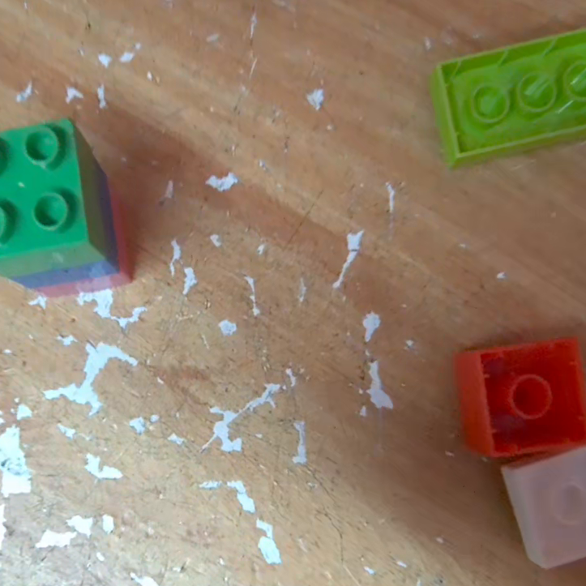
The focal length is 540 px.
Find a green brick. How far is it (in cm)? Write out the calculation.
Location: (537, 93)
Edge pixels: (524, 43), (547, 144)
Size in pixels = √((547 − 524)² + (144 − 43)²) = 104 px
Real size ≈ 3.5 cm
Distance from the camera = focal length × real size ÷ size in pixels = 540 × 3.5 ÷ 104 = 18.2 cm
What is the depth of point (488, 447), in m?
0.172
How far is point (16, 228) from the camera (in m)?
0.144
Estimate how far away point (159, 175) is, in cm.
20.2
